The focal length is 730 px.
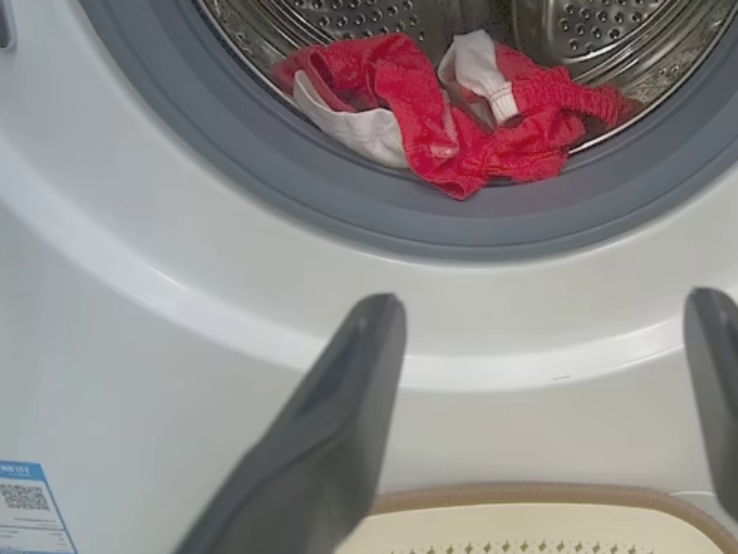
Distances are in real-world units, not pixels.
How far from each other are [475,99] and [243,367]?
0.684 ft

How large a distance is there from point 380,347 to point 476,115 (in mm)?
370

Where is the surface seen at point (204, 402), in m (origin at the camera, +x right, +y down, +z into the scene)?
(-0.090, 0.072, 0.449)

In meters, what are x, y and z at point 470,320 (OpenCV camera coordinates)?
(0.058, 0.026, 0.415)

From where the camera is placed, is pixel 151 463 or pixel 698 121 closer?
pixel 698 121

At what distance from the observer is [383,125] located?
1.364 ft

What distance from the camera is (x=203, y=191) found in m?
0.385

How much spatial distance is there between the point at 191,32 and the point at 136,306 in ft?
0.463

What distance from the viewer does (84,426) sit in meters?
0.471

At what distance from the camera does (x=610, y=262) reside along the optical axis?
382 mm

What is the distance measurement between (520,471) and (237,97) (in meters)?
0.283

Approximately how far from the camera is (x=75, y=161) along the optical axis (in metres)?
0.380

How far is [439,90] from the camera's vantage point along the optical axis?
0.449 metres

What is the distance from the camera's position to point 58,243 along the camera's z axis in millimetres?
390

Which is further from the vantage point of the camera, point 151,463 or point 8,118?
point 151,463

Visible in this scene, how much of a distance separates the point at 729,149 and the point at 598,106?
0.374 ft

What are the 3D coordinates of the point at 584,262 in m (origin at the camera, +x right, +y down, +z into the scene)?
(0.117, -0.007, 0.385)

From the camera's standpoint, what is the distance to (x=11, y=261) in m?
0.397

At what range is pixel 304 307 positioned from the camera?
1.381 feet

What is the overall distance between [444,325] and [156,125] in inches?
7.04
